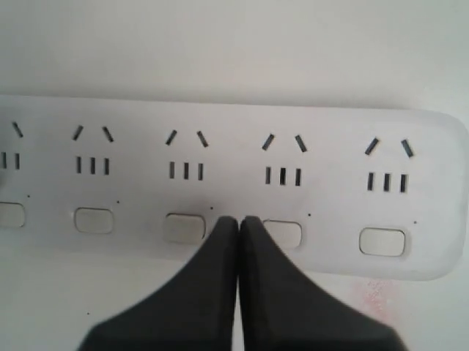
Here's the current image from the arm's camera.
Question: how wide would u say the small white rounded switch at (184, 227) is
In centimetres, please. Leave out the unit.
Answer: 1.3

